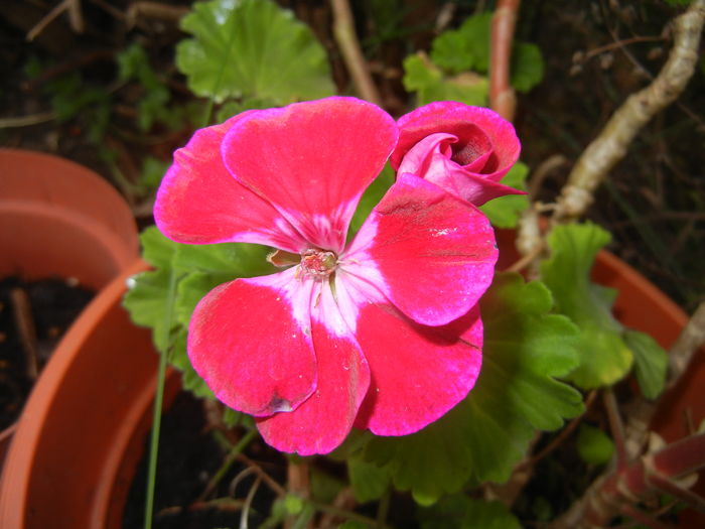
estimated width of the pink petal at (313,161) ... 2 centimetres
the green leaf at (494,399)–the pink petal at (313,161) distance ... 6 centimetres
